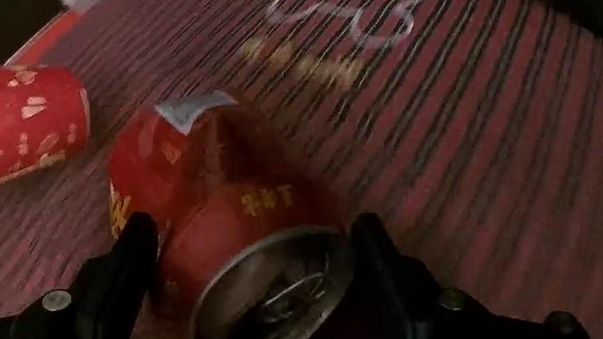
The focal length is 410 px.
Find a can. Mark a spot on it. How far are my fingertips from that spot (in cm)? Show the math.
Where the fingertips would meet: at (255, 225), depth ≈ 12.9 cm
Can: at (257, 262), depth ≈ 9.3 cm
Forward = object depth - fingertip depth = 9.3 - 12.9 = -3.6 cm
Right of the fingertips ≈ 0.0 cm
Down from the fingertips ≈ -0.1 cm
Distance = √(forward² + right² + down²) = √((-3.6)² + 0.0² + (-0.1)²) = 3.6 cm
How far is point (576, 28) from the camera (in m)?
0.158
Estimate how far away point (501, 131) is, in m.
0.147
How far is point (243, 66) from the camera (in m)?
0.240
